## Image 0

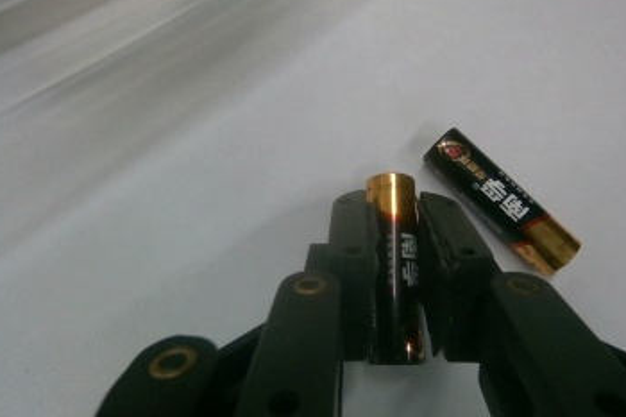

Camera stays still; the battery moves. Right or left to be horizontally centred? Left
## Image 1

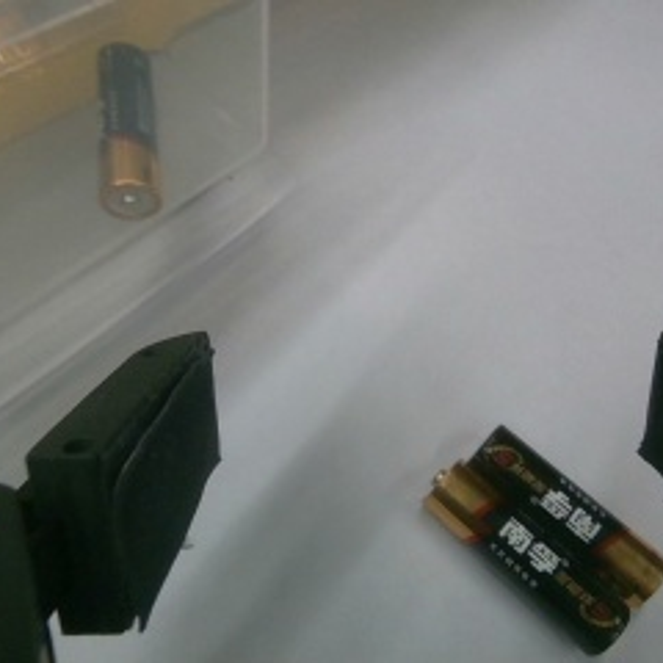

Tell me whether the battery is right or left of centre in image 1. Left
